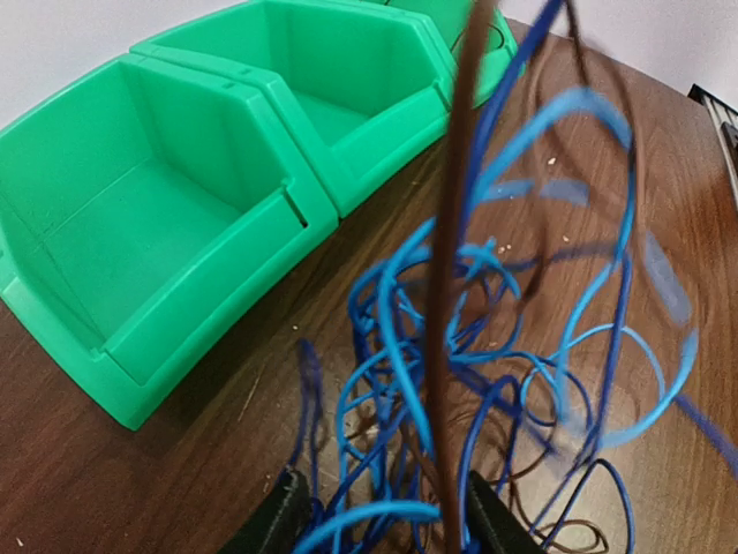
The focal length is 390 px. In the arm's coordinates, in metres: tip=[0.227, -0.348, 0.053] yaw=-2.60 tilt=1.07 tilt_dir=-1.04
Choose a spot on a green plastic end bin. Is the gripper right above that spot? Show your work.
Green plastic end bin: at (163, 199)
Going straight down, the gripper lands at: (379, 503)
Error right in the image ≈ -0.133 m
Error up in the image ≈ 0.152 m
Image right, in the arm's axes = (cos(yaw), sin(yaw)) = (cos(-2.60), sin(-2.60)) = (-0.857, -0.516)
Image up, in the arm's axes = (-sin(yaw), cos(yaw)) = (0.516, -0.857)
Move = error right × image right + error up × image up = -0.133 × (-0.857, -0.516) + 0.152 × (0.516, -0.857) = (0.192, -0.062) m
Target = tip + move = (0.227, -0.348) + (0.192, -0.062) = (0.419, -0.410) m
Distance to move = √(0.192² + (-0.062)²) = 0.202 m
Lined up (within 0.02 m)? 0.202 ≥ 0.02, so no
